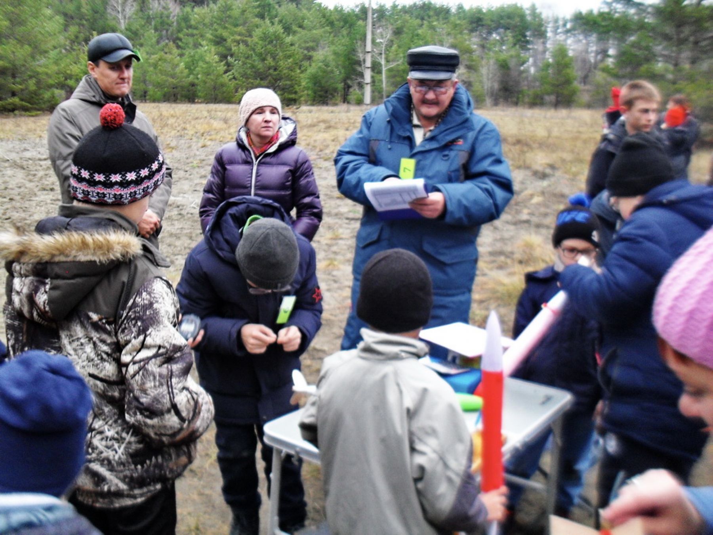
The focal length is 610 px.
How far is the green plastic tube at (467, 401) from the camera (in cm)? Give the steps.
Edges: (458, 402), (482, 402)
True size ≈ 7.4 cm
Apparent size = 482 − 458 = 24 px
Distance from the camera = focal length × true size / apparent size = 610 × 7.4 / 24 = 188.1 cm
